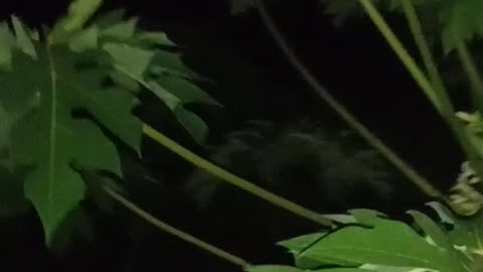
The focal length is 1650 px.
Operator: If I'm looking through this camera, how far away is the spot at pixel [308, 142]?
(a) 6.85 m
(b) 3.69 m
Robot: b
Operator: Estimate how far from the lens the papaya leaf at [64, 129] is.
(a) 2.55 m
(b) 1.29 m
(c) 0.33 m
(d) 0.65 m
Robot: a
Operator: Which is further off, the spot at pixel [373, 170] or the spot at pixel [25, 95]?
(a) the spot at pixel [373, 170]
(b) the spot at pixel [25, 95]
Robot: a
